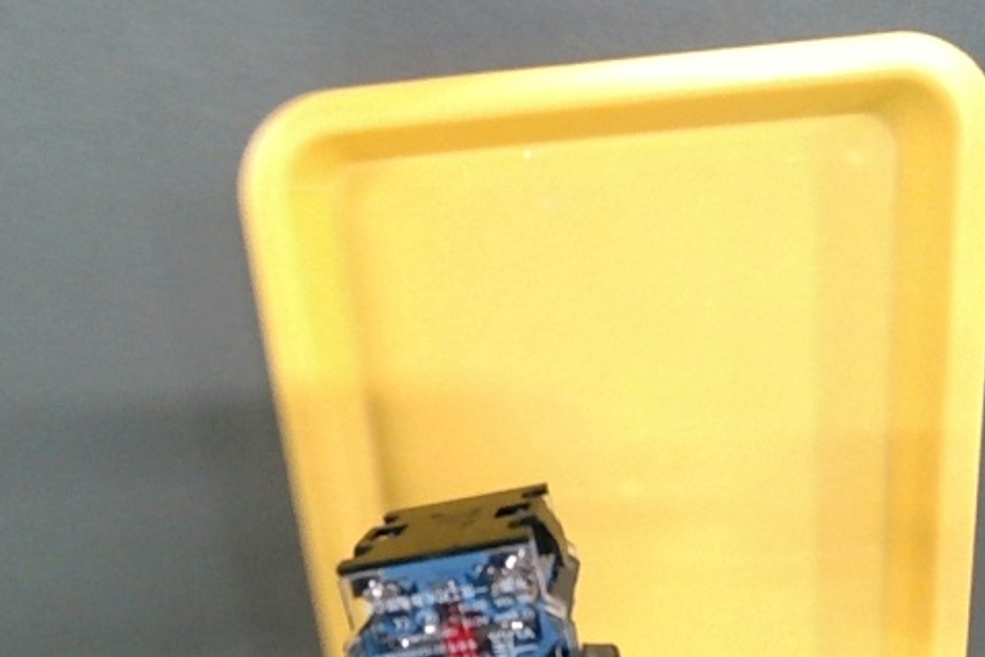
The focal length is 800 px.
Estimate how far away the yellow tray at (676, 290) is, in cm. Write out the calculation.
True span ~ 26.8 cm
Opposite edges: (274, 387), (979, 430)
Span in the image = sqrt((979 - 274)**2 + (430 - 387)**2) = 706 px
Distance = focal length * true span / span in the image = 800 * 26.8 / 706 = 30.4 cm
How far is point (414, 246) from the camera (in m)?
0.32
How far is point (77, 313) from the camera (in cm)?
33.4
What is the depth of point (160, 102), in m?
0.31
